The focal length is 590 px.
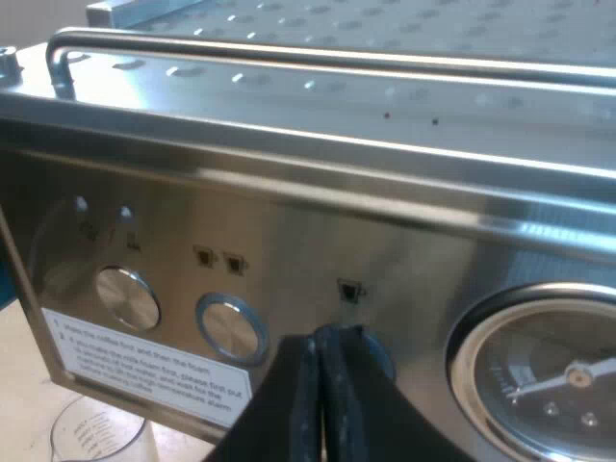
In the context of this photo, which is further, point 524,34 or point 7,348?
point 7,348

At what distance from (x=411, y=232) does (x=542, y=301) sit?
25 millimetres

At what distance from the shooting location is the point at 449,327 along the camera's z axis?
0.366 feet

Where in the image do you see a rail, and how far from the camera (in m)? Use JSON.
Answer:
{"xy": [289, 52], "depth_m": 0.117}

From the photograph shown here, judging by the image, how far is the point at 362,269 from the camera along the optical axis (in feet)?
0.371

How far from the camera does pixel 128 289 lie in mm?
147

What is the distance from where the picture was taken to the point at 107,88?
13.1 centimetres

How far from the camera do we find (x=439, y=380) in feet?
0.390

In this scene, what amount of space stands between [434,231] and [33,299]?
12.3 cm

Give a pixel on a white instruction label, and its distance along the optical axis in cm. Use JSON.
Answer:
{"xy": [144, 366], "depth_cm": 16.2}

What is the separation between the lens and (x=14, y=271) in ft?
0.544

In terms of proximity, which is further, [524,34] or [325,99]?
[524,34]

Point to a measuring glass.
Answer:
(96,434)

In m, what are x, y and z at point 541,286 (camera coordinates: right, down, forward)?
(0.038, 0.008, 0.099)

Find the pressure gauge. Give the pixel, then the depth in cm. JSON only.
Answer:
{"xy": [549, 374], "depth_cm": 11.0}

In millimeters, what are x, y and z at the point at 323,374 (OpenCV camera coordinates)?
(1, 24, 105)

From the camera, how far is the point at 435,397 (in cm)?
12.1

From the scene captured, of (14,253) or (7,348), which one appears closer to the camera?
(14,253)

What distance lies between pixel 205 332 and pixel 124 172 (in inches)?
1.68

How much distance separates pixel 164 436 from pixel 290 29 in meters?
0.354

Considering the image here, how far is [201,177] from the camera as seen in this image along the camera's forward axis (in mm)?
118
